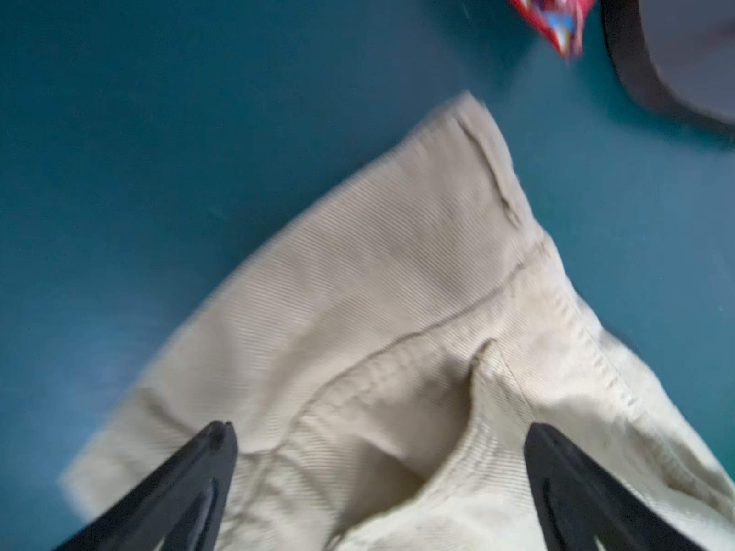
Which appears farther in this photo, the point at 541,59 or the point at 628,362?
the point at 628,362

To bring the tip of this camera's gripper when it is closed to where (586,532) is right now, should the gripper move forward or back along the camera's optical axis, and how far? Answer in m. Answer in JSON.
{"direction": "back", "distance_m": 0.022}

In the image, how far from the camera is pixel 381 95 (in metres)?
0.14

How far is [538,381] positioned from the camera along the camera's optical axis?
0.17m

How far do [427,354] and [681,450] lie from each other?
20.6 centimetres

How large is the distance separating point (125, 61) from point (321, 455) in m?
0.17

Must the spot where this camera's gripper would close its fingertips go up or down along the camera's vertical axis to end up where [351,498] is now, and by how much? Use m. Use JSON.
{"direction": "down", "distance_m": 0.051}

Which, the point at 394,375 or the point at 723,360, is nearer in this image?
the point at 394,375

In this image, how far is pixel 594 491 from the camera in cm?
6.5

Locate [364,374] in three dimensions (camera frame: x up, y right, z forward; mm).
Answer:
(-43, -1, 145)

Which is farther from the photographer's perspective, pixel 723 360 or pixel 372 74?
pixel 723 360

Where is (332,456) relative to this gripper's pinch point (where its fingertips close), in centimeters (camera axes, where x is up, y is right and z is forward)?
(-3.0, -2.1, 5.0)

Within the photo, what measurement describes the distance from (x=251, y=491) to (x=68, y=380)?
0.267 feet

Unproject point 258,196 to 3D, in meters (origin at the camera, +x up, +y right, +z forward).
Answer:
(0.031, -0.045, 0.130)

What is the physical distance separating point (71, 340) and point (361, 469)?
12.8 centimetres

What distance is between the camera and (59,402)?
4.69 inches

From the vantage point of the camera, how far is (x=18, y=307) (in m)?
0.11

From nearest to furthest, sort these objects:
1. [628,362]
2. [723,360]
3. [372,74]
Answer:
[372,74]
[628,362]
[723,360]

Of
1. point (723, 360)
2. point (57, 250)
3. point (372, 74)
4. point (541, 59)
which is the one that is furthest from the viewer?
point (723, 360)

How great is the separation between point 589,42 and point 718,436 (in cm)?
28.9

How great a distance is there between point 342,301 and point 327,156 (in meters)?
0.06

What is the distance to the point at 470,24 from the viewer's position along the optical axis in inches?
5.77

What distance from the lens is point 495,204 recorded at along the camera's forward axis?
149mm

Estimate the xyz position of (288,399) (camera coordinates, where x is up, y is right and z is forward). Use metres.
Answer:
(-0.050, -0.034, 0.136)

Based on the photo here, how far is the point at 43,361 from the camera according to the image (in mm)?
117

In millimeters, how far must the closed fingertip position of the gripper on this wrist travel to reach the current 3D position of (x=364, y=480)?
71

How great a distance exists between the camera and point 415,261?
14.4 centimetres
